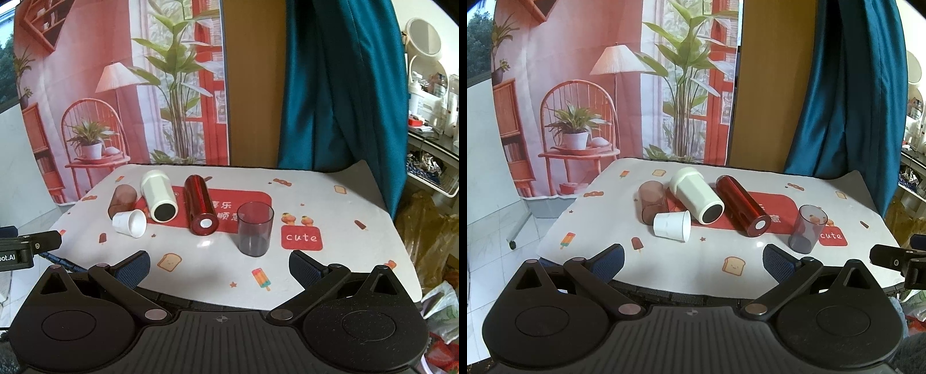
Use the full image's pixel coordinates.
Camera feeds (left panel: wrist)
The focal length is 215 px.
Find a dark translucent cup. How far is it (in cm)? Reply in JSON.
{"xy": [255, 229], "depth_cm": 37.0}
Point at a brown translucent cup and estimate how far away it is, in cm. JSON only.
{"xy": [122, 199], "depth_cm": 52.2}
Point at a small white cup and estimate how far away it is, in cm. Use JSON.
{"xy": [130, 223], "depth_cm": 45.3}
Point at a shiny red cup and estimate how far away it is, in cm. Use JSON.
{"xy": [200, 205], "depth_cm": 48.9}
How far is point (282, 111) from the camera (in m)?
0.613
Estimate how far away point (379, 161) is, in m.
0.443
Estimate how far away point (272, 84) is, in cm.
61.6
